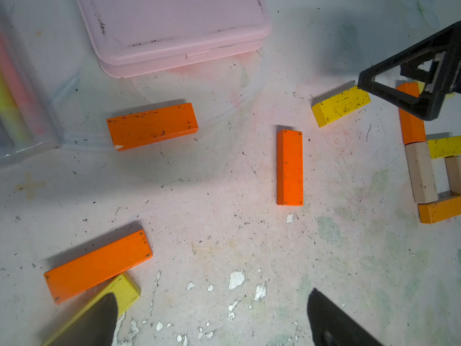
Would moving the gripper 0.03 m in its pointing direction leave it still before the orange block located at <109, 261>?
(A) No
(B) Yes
B

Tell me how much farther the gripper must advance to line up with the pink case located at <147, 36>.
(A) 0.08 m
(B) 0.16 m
B

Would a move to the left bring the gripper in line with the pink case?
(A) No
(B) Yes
B

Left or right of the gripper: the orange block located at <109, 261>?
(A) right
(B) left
B

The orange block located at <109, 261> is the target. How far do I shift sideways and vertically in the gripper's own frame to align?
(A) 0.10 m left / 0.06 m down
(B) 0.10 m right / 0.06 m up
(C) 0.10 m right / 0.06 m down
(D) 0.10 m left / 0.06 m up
A

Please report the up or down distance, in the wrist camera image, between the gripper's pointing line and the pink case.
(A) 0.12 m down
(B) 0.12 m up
B

